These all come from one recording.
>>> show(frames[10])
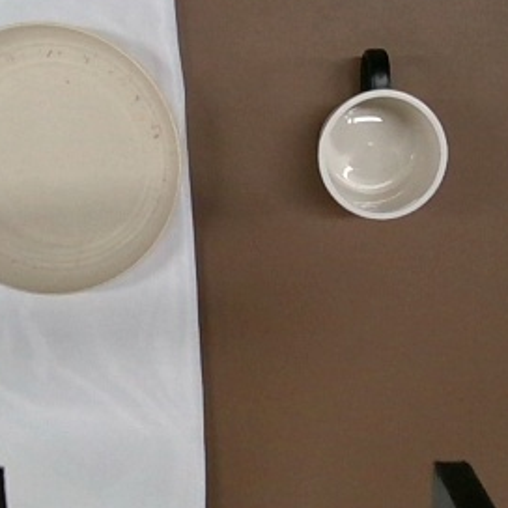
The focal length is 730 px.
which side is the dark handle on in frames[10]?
right
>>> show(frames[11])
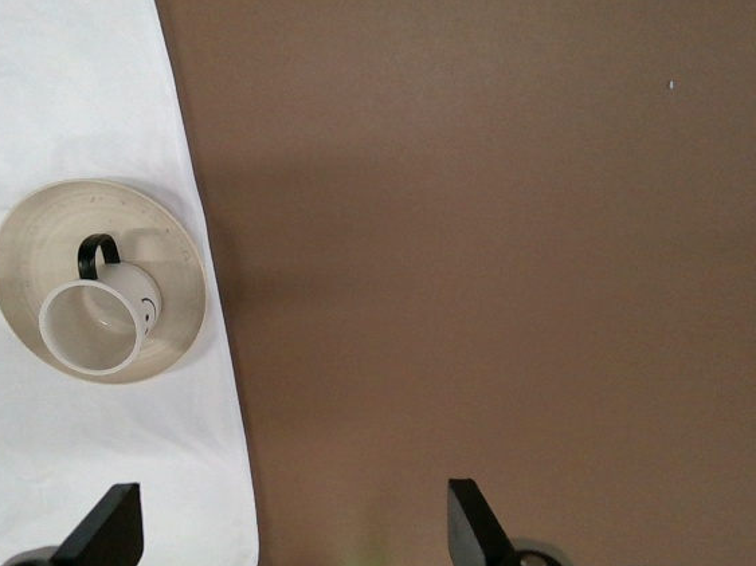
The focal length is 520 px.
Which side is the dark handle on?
left
